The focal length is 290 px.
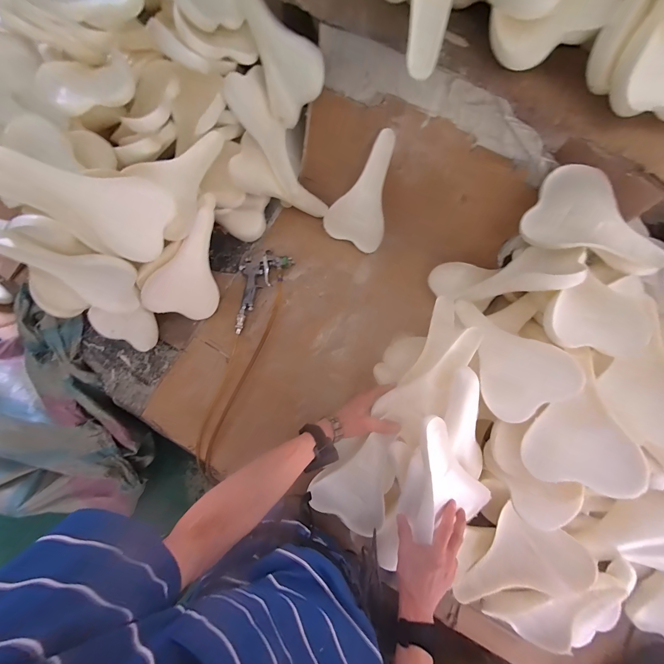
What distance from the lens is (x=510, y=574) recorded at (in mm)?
573

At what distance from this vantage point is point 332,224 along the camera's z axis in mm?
733

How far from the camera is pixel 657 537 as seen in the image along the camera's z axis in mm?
517

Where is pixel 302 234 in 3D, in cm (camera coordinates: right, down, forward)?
(-8.2, -27.0, 80.1)

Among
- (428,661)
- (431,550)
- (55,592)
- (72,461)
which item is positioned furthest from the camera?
(72,461)

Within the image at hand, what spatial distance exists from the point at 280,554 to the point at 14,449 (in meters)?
1.263

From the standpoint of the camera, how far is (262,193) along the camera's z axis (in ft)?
2.429

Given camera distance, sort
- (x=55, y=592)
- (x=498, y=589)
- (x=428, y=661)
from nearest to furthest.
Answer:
(x=55, y=592) < (x=428, y=661) < (x=498, y=589)

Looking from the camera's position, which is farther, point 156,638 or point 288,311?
point 288,311

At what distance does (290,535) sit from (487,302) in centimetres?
60.1

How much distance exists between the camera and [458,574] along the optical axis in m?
0.611

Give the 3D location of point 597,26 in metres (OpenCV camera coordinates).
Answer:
(0.362, -0.416, 0.396)

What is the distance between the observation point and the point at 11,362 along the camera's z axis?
3.716 feet

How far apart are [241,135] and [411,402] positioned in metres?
0.729

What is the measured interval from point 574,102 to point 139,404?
3.371 feet

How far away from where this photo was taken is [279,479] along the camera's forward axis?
44.7 centimetres

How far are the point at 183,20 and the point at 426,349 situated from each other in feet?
2.467

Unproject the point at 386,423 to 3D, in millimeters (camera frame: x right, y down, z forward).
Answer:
(101, 170, 539)

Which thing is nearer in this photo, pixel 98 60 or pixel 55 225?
pixel 55 225

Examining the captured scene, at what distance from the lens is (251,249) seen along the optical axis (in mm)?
789

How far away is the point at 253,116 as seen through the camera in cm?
63.6

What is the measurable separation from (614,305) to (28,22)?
1192 mm
